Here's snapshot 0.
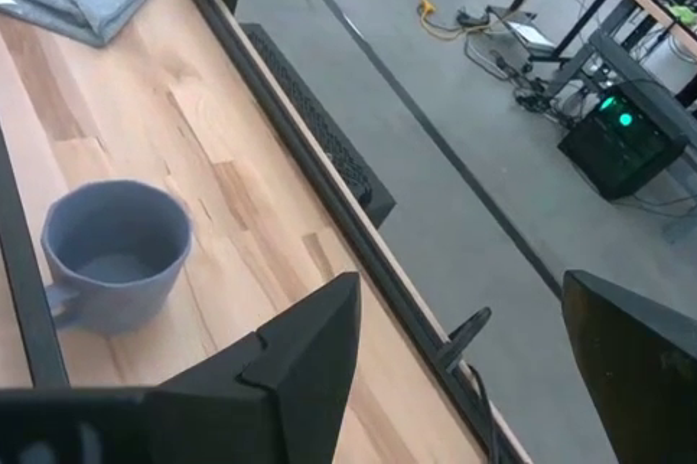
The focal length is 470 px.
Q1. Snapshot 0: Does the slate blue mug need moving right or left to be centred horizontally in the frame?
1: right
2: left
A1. 1: right

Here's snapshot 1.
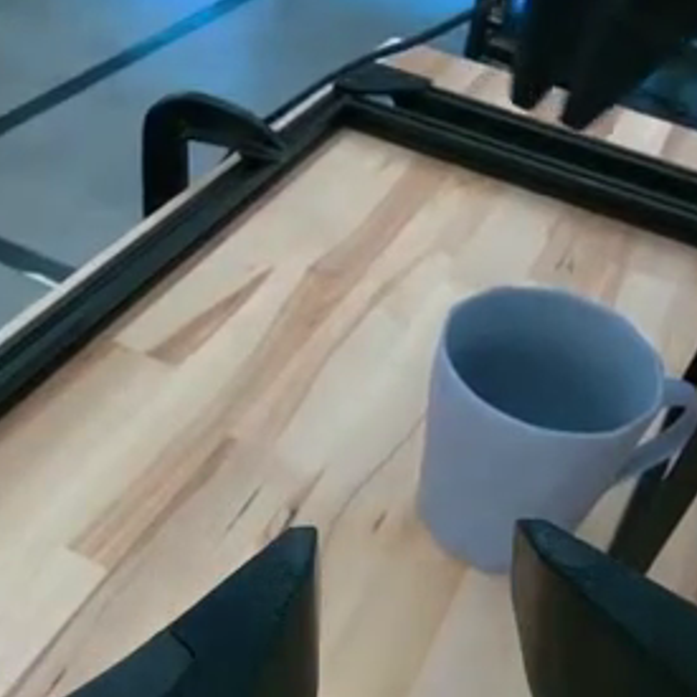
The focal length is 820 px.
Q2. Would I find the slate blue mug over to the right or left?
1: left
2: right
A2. 2: right

